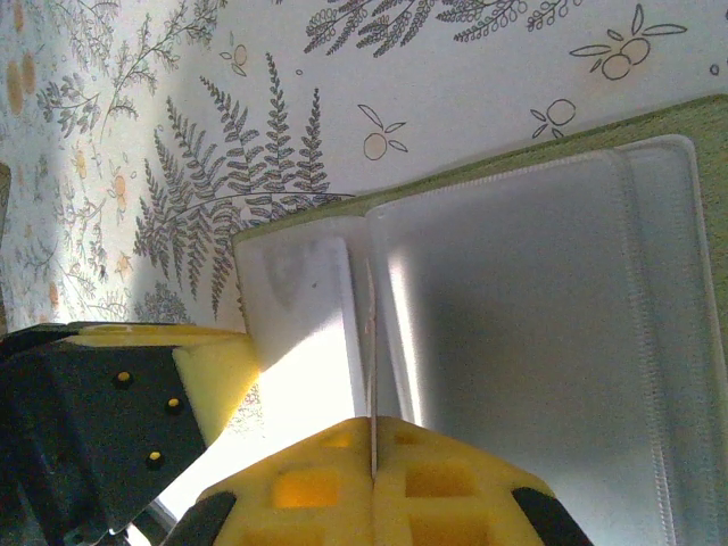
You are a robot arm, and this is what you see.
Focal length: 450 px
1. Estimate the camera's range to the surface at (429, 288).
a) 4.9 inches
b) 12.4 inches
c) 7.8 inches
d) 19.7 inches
a) 4.9 inches
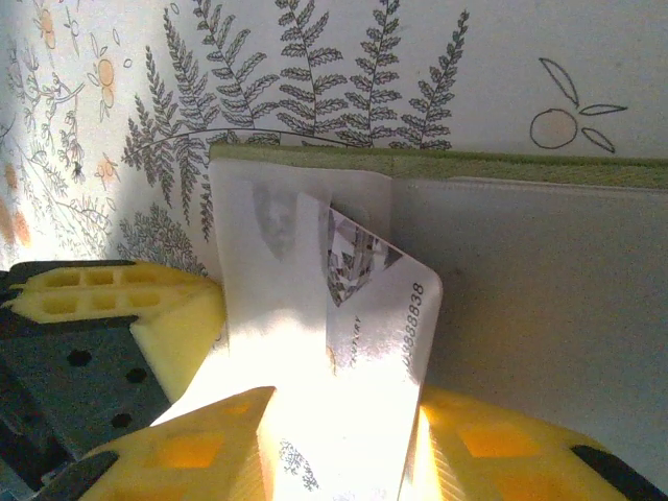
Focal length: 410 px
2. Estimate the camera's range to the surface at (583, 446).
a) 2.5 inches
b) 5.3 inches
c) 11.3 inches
a) 2.5 inches
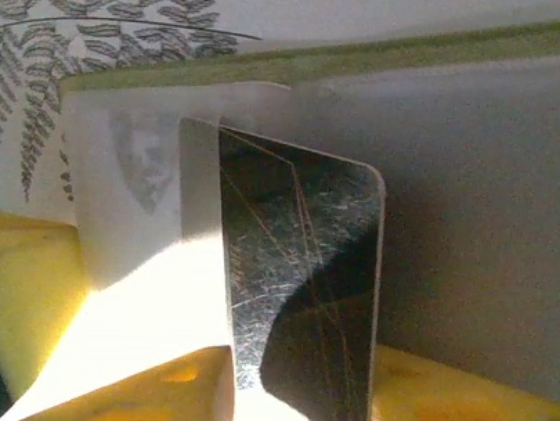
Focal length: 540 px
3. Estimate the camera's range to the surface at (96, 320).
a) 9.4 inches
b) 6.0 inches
b) 6.0 inches
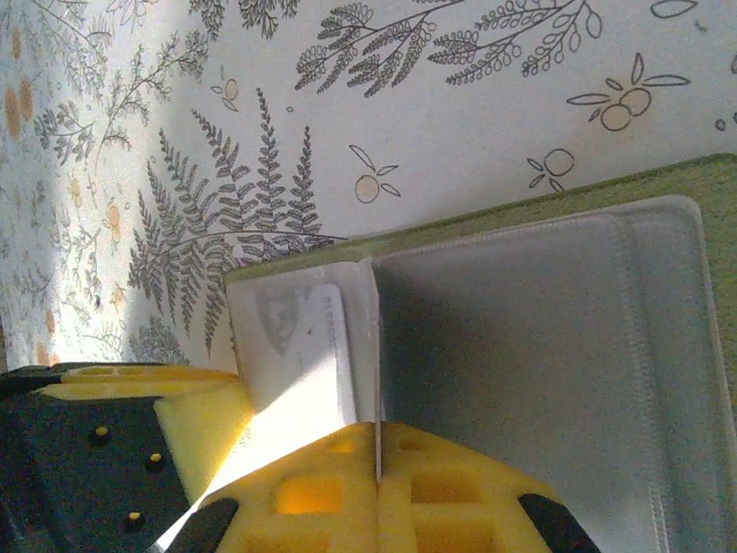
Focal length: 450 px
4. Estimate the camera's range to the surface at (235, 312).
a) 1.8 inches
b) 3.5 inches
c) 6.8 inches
c) 6.8 inches
